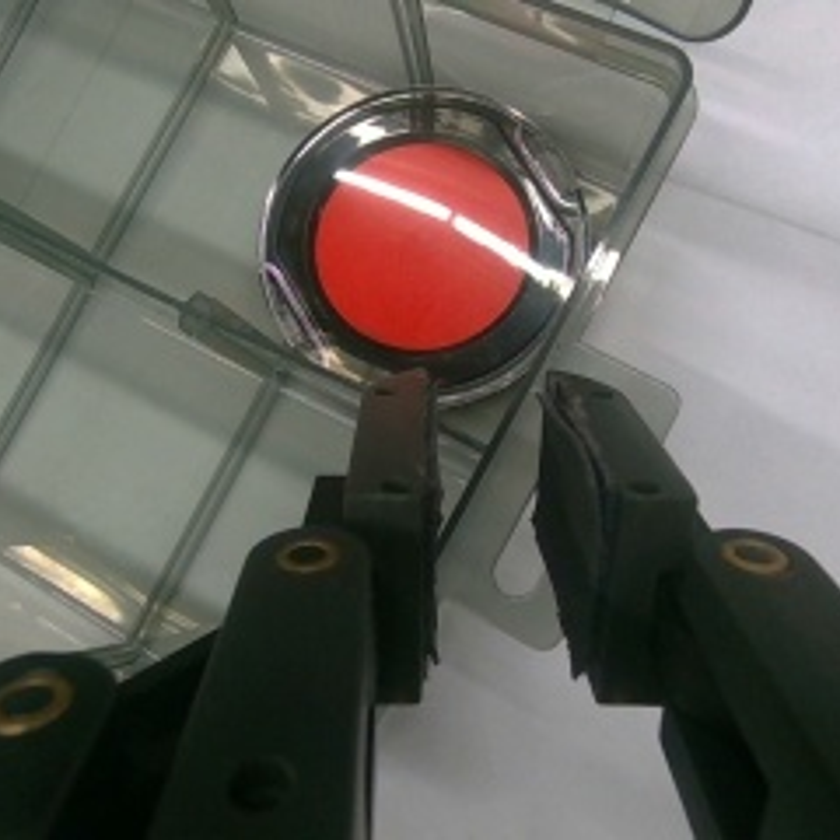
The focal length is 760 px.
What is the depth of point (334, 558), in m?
0.072
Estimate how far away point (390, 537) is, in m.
0.075
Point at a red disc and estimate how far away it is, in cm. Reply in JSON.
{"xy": [425, 229], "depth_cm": 13.9}
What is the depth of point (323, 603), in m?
0.066
